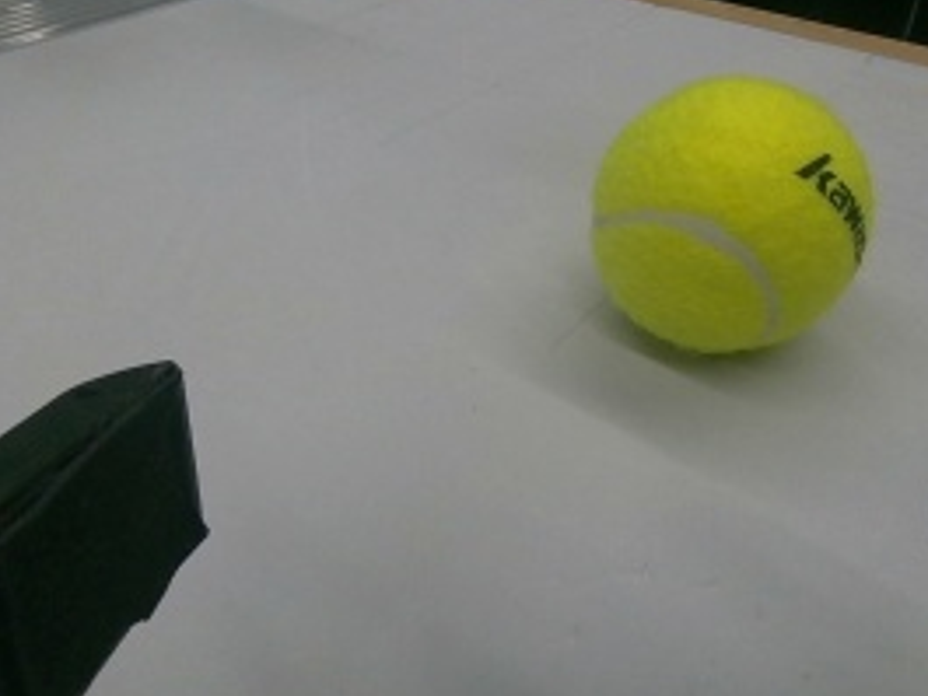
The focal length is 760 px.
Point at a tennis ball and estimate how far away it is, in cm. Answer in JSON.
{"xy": [733, 201], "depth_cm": 15.6}
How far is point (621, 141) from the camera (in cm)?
17.8
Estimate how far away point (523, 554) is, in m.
0.15
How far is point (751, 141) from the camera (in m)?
0.16
